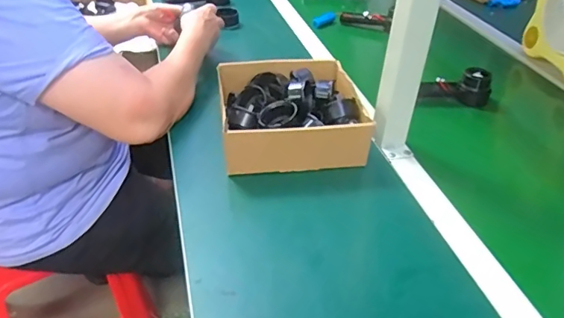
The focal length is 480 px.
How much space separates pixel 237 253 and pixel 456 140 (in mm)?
787

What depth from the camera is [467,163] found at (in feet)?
3.731

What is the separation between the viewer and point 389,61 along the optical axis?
648mm

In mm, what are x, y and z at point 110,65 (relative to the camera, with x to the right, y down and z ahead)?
(-230, -125, 644)

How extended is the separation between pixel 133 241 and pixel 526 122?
832 millimetres

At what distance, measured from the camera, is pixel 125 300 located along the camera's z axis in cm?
108.3

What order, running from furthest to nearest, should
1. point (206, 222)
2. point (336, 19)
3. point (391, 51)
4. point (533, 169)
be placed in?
point (336, 19) → point (533, 169) → point (391, 51) → point (206, 222)

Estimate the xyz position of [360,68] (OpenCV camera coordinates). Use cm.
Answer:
(19.0, -21.8, 115.8)

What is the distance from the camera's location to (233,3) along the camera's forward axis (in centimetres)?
115.6

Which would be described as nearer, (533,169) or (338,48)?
(533,169)

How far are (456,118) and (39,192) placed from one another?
91.1 centimetres

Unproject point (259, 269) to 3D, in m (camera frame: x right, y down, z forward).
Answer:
(-0.024, 0.122, 0.532)

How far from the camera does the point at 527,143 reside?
100.9 centimetres

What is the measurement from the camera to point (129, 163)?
0.913 m

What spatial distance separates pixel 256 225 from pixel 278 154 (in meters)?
0.109

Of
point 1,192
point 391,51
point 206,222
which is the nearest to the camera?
point 206,222

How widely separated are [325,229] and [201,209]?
0.512 ft

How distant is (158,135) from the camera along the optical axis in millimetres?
712

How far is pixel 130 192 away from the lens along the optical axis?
85.0 centimetres

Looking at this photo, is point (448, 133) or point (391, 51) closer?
point (391, 51)

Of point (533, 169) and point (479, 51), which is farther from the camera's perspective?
point (479, 51)

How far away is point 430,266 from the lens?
21.11 inches

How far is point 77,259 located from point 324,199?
1.596ft
